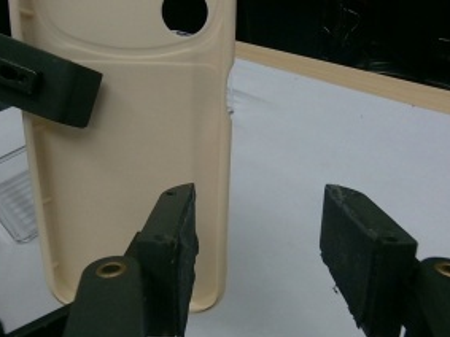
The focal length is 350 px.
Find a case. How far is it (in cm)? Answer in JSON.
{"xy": [151, 147], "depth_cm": 13.9}
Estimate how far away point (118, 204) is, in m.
0.147
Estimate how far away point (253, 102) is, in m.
0.402
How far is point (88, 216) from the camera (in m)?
0.150
